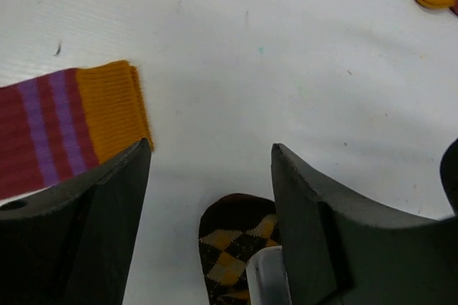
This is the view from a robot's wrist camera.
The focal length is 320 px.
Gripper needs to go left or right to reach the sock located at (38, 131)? From what I can see, left.
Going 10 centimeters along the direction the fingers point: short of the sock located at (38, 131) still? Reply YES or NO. NO
